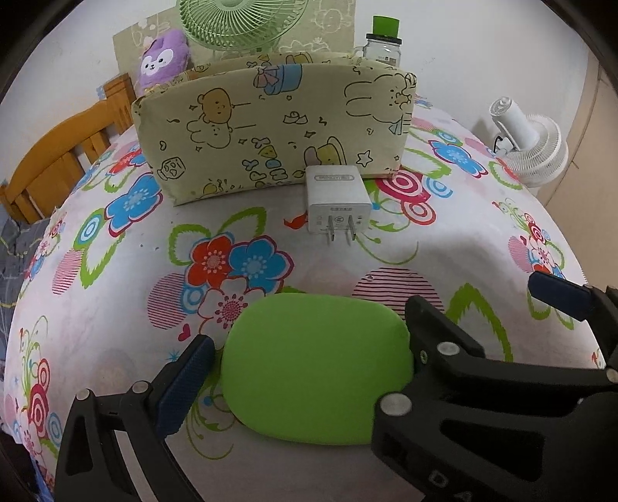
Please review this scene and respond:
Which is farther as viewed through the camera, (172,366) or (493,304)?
(493,304)

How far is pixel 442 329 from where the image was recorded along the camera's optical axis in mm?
75

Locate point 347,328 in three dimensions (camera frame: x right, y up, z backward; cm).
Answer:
(1.7, -2.7, -10.7)

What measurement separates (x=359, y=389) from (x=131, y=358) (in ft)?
0.418

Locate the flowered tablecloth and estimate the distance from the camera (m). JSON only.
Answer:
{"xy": [115, 309], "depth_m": 0.120}

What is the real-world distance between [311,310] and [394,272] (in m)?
0.058

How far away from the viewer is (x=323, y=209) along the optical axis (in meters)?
0.137

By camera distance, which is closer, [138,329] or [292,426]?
[292,426]

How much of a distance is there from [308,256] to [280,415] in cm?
9.1

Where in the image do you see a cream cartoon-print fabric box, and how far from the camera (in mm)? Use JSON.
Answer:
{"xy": [270, 128], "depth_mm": 130}

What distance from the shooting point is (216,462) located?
0.255 feet

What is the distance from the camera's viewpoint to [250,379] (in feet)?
0.309

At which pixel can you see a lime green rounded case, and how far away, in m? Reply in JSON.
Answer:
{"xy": [317, 370], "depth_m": 0.096}

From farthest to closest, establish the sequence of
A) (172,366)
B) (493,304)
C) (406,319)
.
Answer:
(493,304) > (406,319) > (172,366)

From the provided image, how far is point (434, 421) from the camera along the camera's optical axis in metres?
0.042

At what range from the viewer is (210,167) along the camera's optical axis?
5.80 inches

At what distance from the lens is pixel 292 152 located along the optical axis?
150mm

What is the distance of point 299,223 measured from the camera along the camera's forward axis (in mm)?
158

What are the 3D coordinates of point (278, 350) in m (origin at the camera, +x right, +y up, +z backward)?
(-0.015, -0.036, -0.102)

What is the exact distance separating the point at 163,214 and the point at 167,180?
3.4 centimetres

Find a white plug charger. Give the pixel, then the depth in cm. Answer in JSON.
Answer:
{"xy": [338, 201], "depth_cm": 13.5}
